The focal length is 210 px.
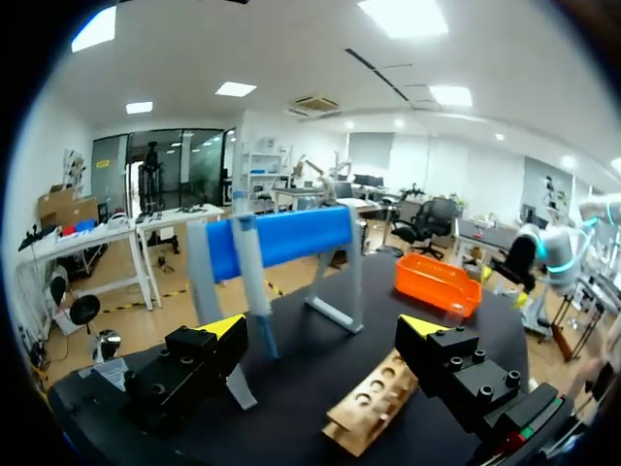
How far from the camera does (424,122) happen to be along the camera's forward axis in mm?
3481

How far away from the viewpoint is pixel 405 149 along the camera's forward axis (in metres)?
4.83

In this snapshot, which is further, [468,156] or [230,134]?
[230,134]

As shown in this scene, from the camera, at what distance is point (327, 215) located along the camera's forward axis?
34.0 cm

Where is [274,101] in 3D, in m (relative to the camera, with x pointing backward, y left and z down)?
(-3.472, 0.973, -2.950)

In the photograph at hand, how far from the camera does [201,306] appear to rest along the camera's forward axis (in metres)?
0.19

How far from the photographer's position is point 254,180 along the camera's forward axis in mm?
4398

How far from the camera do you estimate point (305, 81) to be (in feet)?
8.27

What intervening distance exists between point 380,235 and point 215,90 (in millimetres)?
4195

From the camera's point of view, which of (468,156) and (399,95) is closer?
(399,95)

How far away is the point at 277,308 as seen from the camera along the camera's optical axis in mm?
493

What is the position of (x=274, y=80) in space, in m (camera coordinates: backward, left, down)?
(-2.450, 0.742, -2.588)

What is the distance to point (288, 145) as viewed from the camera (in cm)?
480.4

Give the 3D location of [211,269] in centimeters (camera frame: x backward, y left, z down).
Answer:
(-19.9, 11.8, 2.8)

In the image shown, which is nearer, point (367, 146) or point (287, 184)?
point (287, 184)

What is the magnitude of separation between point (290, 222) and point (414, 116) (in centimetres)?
430.6

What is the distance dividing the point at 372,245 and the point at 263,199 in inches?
104.35

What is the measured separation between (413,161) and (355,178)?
1855 millimetres

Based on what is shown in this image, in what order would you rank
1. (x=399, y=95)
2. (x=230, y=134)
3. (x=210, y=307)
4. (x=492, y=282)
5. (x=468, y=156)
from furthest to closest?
1. (x=230, y=134)
2. (x=468, y=156)
3. (x=399, y=95)
4. (x=492, y=282)
5. (x=210, y=307)

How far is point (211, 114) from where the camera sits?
153.10 inches

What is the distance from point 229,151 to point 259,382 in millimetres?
6057

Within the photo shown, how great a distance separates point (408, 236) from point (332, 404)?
215.7cm

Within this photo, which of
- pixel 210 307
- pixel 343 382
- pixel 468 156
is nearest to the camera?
pixel 210 307
